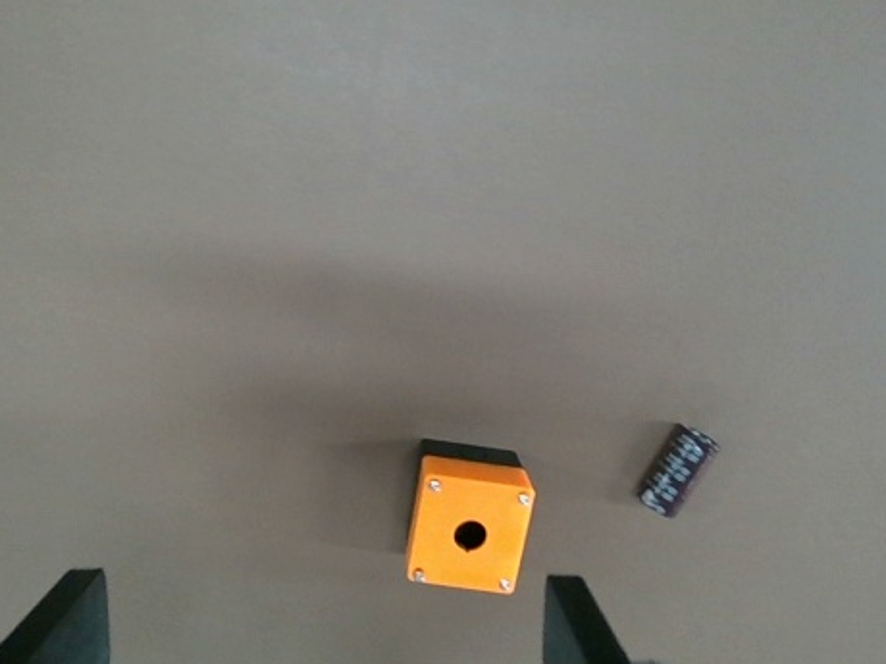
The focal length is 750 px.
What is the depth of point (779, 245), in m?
0.51
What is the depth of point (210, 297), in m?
0.52
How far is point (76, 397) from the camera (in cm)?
53.3
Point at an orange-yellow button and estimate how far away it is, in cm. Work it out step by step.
Location: (474, 491)
Edges: (462, 588), (482, 449)
Apparent span = √((482 - 462)² + (588 - 449)²) = 140 px
Actual span ≈ 9.3 cm
Distance from the camera = focal length × actual span / apparent span = 750 × 9.3 / 140 = 49.8 cm
